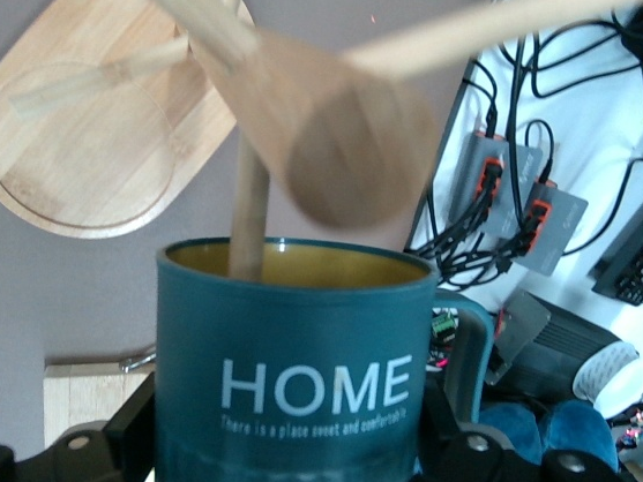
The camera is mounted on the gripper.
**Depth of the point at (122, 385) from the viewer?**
41.5 centimetres

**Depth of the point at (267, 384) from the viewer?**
9.6 centimetres

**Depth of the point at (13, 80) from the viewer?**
27.9 centimetres

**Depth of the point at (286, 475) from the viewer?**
9.9 centimetres

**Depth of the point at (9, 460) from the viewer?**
10.6 centimetres

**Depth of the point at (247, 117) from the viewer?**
9.0 centimetres

